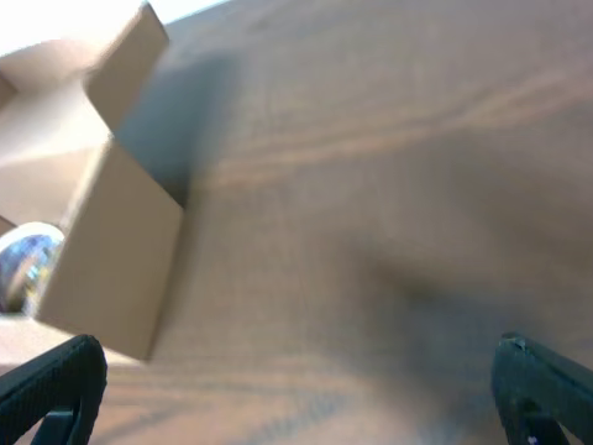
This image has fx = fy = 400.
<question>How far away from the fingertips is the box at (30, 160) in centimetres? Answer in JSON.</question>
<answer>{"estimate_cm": 30.1}</answer>
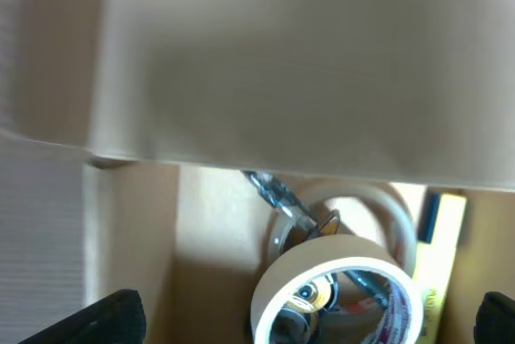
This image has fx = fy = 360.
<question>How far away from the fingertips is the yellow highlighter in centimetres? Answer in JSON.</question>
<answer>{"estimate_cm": 15.4}</answer>
